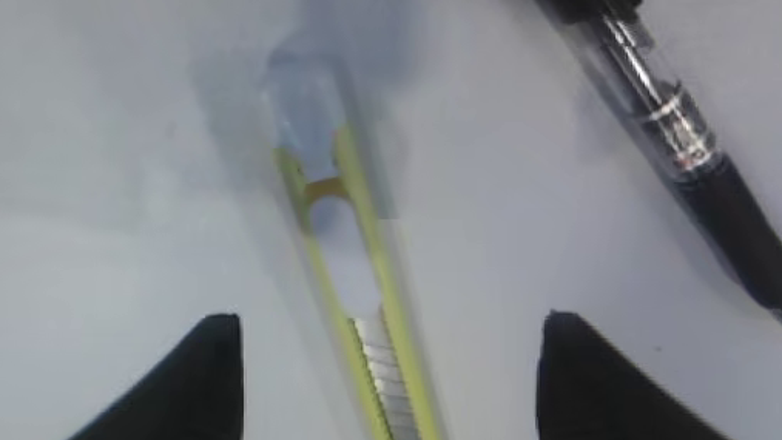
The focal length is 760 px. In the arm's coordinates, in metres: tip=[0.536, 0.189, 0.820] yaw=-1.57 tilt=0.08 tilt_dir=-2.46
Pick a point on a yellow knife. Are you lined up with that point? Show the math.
Yellow knife: pixel (361, 334)
Spot straight below the gripper: (381, 244)
Offset right in the picture ~ -0.004 m
Offset up in the picture ~ -0.024 m
Picture right, in the arm's axes = (cos(yaw), sin(yaw)) = (cos(-1.57), sin(-1.57)) = (0.001, -1.000)
Picture up, in the arm's axes = (-sin(yaw), cos(yaw)) = (1.000, 0.001)
Move = offset right * picture right + offset up * picture up = -0.004 * (0.001, -1.000) + (-0.024) * (1.000, 0.001) = (-0.024, 0.004) m
Target = tip + move = (0.536, 0.189) + (-0.024, 0.004) = (0.512, 0.193) m
Length of the move = sqrt((-0.024)**2 + 0.004**2) = 0.024 m
Lined up (within 0.02 m)? 0.024 >= 0.02, so no
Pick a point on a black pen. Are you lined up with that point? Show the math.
Black pen: pixel (626, 71)
Spot straight below the gripper: (381, 244)
Offset right in the picture ~ 0.046 m
Offset up in the picture ~ 0.036 m
Picture right, in the arm's axes = (cos(yaw), sin(yaw)) = (cos(-1.57), sin(-1.57)) = (0.001, -1.000)
Picture up, in the arm's axes = (-sin(yaw), cos(yaw)) = (1.000, 0.001)
Move = offset right * picture right + offset up * picture up = 0.046 * (0.001, -1.000) + 0.036 * (1.000, 0.001) = (0.036, -0.046) m
Target = tip + move = (0.536, 0.189) + (0.036, -0.046) = (0.572, 0.143) m
Length of the move = sqrt(0.036**2 + (-0.046)**2) = 0.058 m
Lined up (within 0.02 m)? 0.058 >= 0.02, so no
